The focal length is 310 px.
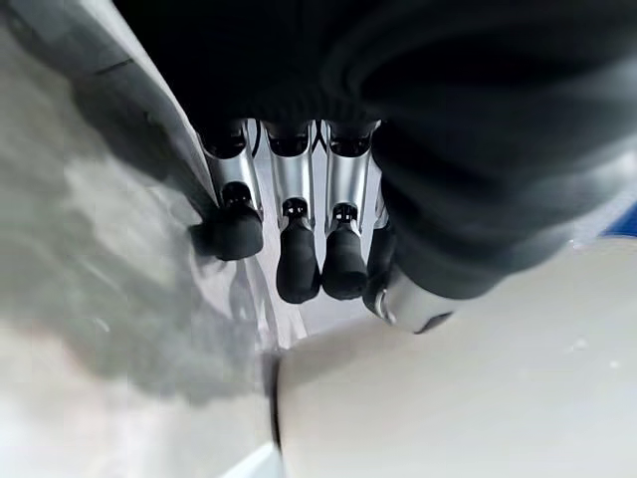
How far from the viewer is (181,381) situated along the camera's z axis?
0.093 metres

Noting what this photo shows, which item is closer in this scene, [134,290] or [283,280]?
[134,290]

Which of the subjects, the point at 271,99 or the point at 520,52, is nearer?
the point at 520,52

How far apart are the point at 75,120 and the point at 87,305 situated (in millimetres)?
45

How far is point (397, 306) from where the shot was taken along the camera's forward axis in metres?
0.115

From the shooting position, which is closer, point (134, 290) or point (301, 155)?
point (134, 290)

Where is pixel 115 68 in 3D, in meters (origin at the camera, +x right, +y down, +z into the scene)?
(-0.065, -0.059, 0.096)

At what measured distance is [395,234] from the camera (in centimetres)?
8.7

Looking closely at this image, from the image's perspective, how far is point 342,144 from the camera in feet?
0.406

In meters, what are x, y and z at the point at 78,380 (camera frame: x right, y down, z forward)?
(-0.048, 0.024, 0.060)

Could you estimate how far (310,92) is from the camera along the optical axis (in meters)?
0.071

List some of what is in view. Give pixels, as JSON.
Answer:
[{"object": "cup", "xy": [448, 397]}]

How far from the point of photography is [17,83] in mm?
60

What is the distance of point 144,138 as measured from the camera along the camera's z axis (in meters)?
0.104

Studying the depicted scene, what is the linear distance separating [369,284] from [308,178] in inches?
2.33

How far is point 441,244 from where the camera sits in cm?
7.6
